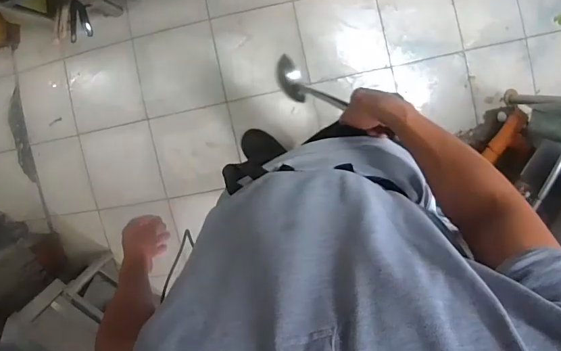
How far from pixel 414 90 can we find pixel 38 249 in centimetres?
154.2

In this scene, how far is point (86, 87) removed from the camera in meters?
1.451

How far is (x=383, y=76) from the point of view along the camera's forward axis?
56.87 inches

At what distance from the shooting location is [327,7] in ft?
4.570

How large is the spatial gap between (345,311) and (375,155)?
1.242 feet

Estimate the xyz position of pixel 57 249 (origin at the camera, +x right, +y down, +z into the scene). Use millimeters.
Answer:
(-875, 328, 1474)

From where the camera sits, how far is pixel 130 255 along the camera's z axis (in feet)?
2.163

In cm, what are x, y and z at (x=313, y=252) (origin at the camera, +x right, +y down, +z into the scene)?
(2.7, 6.5, 34.5)

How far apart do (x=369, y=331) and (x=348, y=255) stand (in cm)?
9.0

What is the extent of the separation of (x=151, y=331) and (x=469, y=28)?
4.968 ft

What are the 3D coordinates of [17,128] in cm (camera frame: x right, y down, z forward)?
(-109.3, -14.4, 147.6)

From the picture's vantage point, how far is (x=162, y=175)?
1.501 metres

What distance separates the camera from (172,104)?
146.2cm

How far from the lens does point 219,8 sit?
4.506ft

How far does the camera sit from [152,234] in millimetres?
715

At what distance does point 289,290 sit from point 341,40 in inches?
49.96

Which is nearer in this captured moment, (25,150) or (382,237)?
(382,237)

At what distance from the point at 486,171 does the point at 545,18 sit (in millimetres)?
1423

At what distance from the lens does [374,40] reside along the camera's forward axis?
1424mm
